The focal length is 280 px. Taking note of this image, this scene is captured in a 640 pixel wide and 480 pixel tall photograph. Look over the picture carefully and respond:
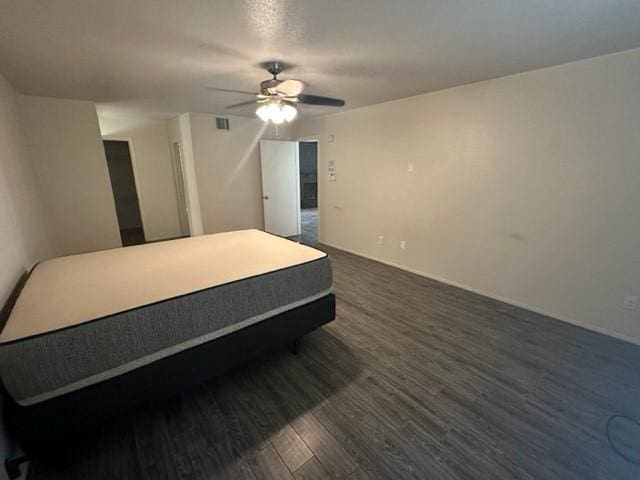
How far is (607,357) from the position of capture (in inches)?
88.9

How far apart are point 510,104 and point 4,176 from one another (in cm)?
468

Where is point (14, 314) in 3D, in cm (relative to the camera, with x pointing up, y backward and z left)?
(-40, -146, 162)

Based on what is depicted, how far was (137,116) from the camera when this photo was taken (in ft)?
16.0

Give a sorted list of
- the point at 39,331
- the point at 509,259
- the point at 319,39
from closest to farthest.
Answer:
1. the point at 39,331
2. the point at 319,39
3. the point at 509,259

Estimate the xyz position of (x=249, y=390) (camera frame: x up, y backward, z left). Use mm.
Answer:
(-1071, -1958, 502)

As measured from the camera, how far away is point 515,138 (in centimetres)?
287

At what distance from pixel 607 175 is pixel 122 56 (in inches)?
166

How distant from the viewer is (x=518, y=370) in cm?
213

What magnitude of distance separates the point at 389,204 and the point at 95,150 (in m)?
4.25

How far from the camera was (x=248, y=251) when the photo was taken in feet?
8.27

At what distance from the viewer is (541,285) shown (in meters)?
2.90

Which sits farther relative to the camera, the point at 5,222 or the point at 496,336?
the point at 496,336

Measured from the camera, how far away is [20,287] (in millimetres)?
1993

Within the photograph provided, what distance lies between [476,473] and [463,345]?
115 cm

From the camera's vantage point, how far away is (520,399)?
1.87 meters

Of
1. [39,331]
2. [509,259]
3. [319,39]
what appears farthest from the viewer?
[509,259]

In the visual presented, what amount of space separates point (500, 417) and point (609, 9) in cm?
252

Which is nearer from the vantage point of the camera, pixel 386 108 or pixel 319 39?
pixel 319 39

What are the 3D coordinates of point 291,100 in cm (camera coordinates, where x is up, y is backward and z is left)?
(131, -258, 27)

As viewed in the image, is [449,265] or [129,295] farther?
[449,265]

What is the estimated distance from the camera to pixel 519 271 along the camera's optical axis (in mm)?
3035

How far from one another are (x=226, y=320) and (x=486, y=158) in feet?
10.4
